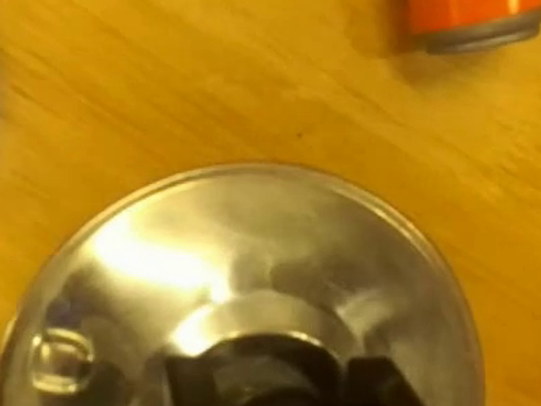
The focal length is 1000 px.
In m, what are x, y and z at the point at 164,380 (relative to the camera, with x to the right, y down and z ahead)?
(-0.018, 0.031, 0.170)

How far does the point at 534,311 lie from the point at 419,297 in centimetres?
9.4

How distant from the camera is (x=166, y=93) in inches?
9.19

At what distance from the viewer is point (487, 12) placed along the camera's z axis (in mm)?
223

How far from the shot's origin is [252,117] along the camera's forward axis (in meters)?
0.24

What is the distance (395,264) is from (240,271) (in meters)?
0.03

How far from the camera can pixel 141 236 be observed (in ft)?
0.56

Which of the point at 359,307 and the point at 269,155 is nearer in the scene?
the point at 359,307

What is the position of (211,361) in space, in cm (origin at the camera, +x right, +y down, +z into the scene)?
(-1.0, 2.7, 16.7)

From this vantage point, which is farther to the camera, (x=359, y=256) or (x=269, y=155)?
(x=269, y=155)

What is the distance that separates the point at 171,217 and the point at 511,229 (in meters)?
0.12

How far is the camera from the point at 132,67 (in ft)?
0.76

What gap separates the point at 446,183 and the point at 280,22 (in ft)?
0.19

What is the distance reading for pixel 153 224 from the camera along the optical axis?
17.3cm

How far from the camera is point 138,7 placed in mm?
228

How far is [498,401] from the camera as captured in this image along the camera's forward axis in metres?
0.27

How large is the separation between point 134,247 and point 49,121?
0.07m

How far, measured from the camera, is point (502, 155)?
0.26 metres

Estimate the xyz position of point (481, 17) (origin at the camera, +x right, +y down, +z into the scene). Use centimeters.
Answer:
(4.3, -3.8, 22.4)
